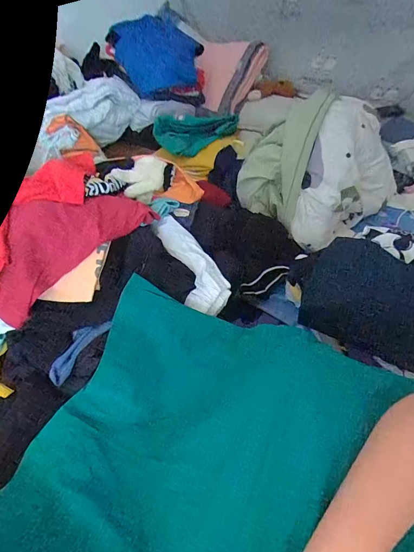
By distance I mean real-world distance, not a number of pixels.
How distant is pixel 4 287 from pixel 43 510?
1.033ft

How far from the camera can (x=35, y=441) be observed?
0.471 m

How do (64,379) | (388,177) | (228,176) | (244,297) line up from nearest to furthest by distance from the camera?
(64,379)
(244,297)
(388,177)
(228,176)

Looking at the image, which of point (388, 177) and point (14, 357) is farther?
point (388, 177)

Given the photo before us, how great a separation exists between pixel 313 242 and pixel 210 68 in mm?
929

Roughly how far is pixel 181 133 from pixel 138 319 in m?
0.826

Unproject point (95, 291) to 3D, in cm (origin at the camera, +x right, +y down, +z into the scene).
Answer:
(-18.1, 2.5, 54.5)

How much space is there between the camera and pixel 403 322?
0.575 meters

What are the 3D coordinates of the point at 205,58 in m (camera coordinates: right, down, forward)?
(-0.005, -0.845, 1.305)

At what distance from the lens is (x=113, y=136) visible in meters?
1.289

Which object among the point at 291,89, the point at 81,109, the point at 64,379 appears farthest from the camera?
the point at 291,89

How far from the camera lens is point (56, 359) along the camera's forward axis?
0.546 m

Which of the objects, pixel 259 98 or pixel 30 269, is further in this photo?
pixel 259 98

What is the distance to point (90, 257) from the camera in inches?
22.05

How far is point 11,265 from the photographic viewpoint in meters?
0.529

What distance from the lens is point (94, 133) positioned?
1255 mm

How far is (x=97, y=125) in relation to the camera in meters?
1.245

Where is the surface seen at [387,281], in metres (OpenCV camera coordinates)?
(0.316, 0.009, 0.586)

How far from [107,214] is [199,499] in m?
0.449

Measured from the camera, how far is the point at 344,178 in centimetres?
80.2

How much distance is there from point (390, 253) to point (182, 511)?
51.7 cm

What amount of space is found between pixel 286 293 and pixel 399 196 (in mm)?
564

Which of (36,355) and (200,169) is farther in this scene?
(200,169)
